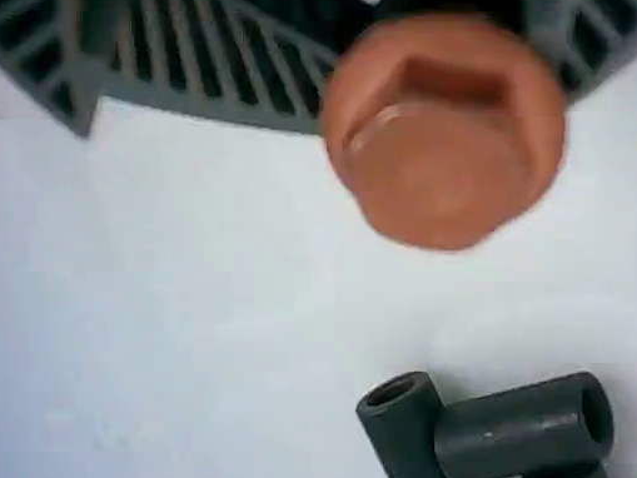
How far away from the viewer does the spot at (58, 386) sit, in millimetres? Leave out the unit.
187
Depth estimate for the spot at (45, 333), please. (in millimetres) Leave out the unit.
192
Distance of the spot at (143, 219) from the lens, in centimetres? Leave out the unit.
21.3
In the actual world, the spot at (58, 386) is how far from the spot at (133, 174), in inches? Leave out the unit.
3.1
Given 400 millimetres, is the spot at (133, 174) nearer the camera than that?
yes
